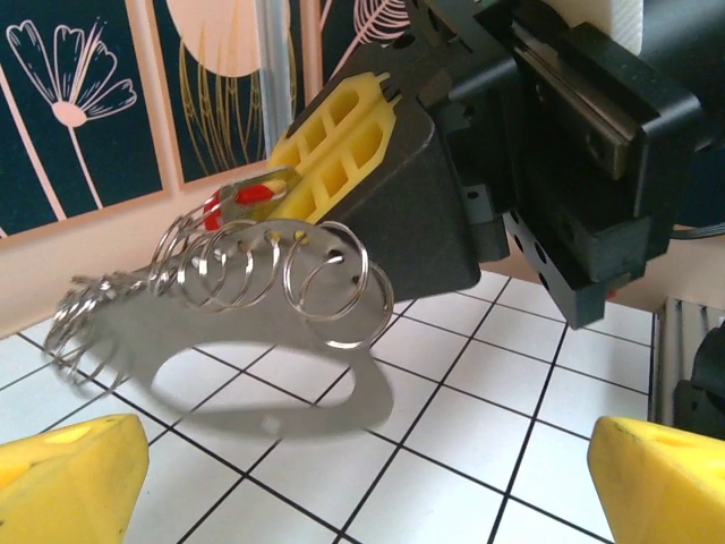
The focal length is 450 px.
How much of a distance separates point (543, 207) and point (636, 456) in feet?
0.193

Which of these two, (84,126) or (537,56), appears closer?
(537,56)

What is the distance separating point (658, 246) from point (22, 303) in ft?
2.366

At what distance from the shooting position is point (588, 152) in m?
0.093

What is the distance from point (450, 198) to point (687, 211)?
26.12 inches

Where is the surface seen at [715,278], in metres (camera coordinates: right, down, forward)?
(0.497, 0.005, 0.620)

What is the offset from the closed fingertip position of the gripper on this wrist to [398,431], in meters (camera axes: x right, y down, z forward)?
(0.035, 0.117, 0.340)

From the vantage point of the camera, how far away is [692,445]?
7.6 cm

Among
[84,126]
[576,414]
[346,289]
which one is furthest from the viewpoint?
[84,126]

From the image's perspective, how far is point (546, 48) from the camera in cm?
9.8

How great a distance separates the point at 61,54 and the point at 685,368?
856 mm

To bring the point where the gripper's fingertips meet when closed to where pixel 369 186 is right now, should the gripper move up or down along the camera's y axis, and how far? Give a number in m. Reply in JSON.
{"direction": "up", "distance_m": 0.054}

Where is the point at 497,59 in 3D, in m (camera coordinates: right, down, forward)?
(0.029, -0.045, 0.093)

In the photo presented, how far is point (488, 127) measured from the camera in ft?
0.328

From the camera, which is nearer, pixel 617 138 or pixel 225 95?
pixel 617 138

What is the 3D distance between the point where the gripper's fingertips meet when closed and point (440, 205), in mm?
55

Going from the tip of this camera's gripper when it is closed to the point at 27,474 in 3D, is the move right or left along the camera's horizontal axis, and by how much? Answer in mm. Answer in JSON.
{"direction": "left", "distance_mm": 53}

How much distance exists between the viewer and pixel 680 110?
7.5cm

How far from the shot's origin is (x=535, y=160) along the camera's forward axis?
0.106 m

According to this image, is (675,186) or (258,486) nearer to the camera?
(675,186)

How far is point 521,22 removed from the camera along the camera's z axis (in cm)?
10.6

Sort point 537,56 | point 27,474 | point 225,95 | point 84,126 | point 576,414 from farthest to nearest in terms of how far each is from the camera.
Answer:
1. point 225,95
2. point 84,126
3. point 576,414
4. point 537,56
5. point 27,474

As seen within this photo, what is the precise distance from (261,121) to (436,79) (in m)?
0.868

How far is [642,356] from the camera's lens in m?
0.537

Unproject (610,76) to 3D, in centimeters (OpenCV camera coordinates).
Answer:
(4.7, -3.7, 8.3)

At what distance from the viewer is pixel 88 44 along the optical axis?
0.594 metres

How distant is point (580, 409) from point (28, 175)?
0.716 m
